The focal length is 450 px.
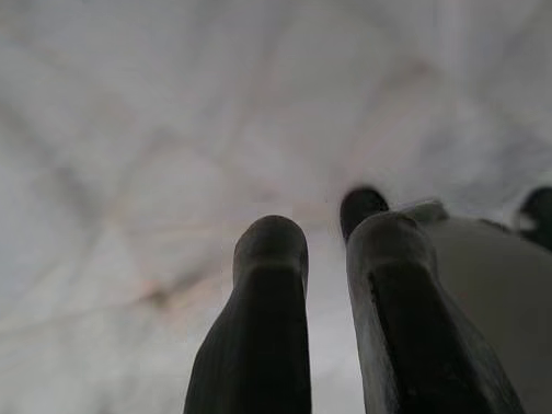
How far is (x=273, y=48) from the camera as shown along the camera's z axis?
1.827ft

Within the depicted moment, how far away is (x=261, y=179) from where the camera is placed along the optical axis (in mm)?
578

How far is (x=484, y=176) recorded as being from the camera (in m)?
0.544

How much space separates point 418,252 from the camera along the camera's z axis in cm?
8.1

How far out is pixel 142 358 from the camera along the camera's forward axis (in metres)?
0.624

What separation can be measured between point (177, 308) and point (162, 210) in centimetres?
13.6

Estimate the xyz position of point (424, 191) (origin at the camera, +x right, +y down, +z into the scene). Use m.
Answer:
(0.187, -0.020, 0.554)

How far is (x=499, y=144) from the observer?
53.7 cm

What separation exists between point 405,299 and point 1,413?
2.597 feet

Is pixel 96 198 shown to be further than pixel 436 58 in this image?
Yes

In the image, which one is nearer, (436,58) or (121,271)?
(436,58)

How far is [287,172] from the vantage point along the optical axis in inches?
22.54

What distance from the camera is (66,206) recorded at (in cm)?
61.7

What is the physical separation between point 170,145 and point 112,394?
366 mm

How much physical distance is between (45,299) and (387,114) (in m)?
0.532

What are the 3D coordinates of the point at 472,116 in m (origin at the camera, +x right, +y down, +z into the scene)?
(0.241, -0.111, 0.537)

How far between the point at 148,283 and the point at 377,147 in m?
0.355

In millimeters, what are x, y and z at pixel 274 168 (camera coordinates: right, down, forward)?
(-2, -50, 574)

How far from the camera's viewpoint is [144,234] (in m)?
0.605

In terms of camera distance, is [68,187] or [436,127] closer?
[436,127]

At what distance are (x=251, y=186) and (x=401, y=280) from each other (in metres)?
0.515
